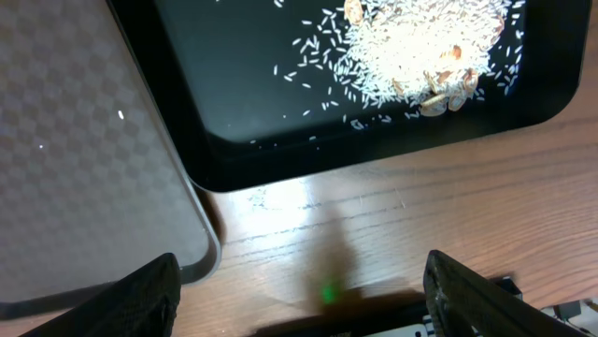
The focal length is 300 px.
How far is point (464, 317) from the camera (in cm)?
7.9
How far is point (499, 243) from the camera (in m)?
0.308
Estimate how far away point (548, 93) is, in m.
0.212
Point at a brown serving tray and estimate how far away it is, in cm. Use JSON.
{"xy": [84, 149], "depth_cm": 25.6}
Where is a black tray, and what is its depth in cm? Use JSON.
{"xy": [242, 140], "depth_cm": 25.3}
